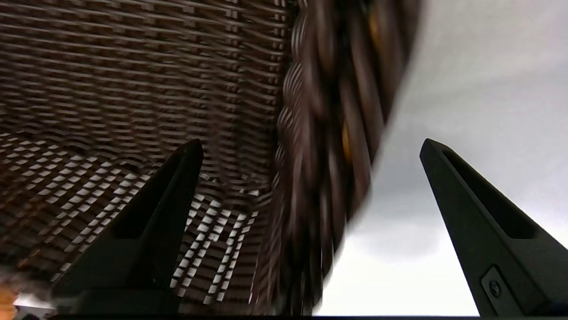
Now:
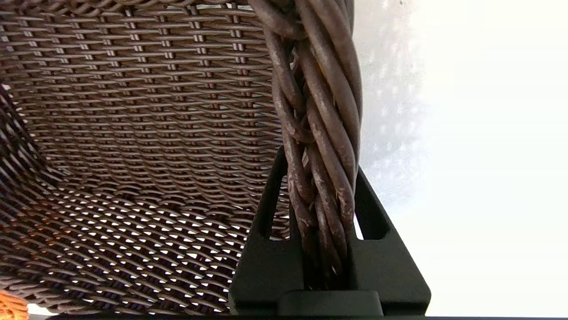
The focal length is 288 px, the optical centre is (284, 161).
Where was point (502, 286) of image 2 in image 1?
hidden
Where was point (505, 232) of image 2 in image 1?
hidden
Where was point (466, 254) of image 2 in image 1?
hidden
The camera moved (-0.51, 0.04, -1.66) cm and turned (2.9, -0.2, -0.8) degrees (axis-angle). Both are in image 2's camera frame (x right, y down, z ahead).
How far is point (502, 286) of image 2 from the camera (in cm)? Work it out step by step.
In image 1: hidden, so can't triangulate
Depth ≈ 25.8 cm
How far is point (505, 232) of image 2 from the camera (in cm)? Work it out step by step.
In image 1: hidden, so can't triangulate
Depth ≈ 23.4 cm
